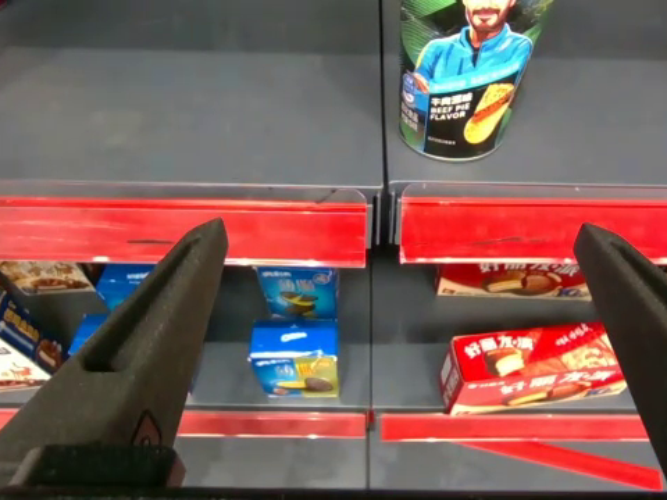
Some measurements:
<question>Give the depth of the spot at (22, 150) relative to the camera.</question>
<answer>about 11.0 inches</answer>
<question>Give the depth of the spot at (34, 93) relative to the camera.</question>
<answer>about 12.3 inches</answer>
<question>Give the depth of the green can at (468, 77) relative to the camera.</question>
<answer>about 8.5 inches</answer>
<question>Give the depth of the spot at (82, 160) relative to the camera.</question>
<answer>about 10.7 inches</answer>
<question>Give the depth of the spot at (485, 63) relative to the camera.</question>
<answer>about 8.3 inches</answer>
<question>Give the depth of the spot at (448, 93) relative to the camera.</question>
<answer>about 8.8 inches</answer>
